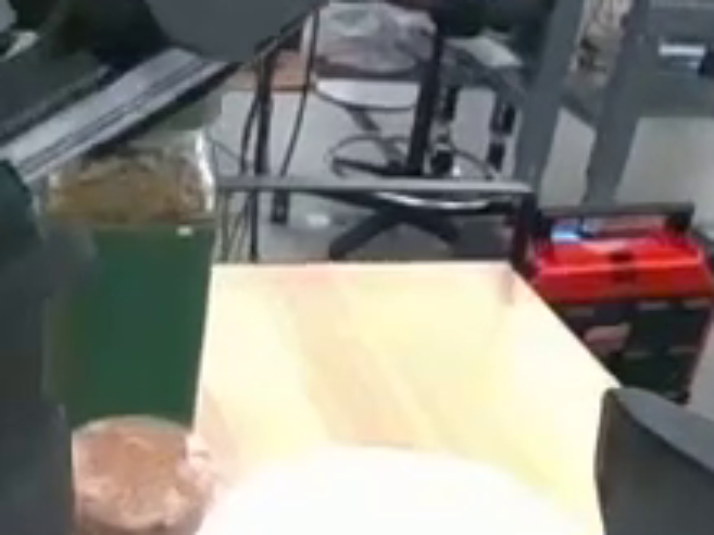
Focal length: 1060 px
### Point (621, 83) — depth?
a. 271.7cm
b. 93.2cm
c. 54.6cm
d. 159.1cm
a

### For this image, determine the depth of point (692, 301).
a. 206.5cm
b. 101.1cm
a

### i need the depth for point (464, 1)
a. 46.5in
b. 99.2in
b

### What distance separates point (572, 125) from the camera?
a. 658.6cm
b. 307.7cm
b

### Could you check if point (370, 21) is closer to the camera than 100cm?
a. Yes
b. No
b

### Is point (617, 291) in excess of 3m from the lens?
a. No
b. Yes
a

